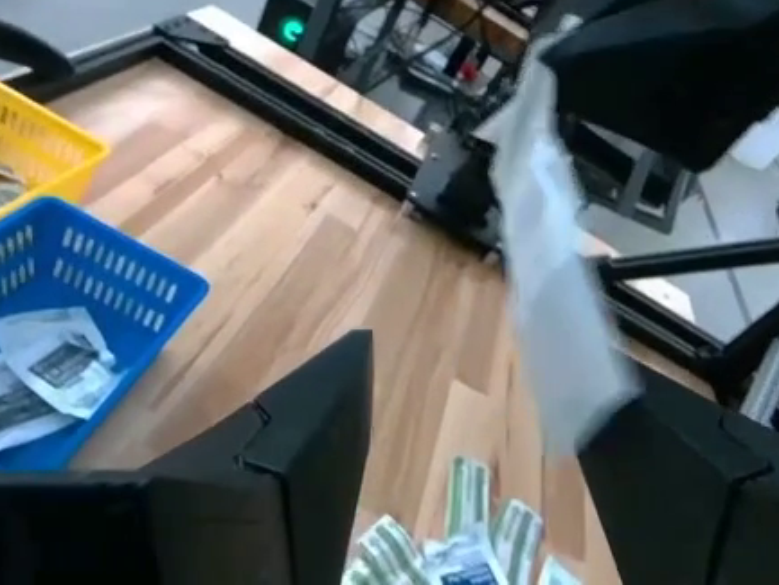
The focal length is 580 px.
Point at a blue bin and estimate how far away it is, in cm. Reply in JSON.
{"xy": [49, 260], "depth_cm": 36.1}
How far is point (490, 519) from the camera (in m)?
0.40
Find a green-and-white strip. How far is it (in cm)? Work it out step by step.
Position in the image: (470, 486)
Edge pixels: (466, 527), (469, 459)
Span in pixels = sqrt((469 - 466)**2 + (527 - 459)**2) = 68 px
Physical span ~ 4.9 cm
Depth = focal length * physical span / span in pixels = 580 * 4.9 / 68 = 41.8 cm
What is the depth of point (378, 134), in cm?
68.5
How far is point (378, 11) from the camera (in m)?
2.48
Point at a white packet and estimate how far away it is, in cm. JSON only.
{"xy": [9, 416], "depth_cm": 29.7}
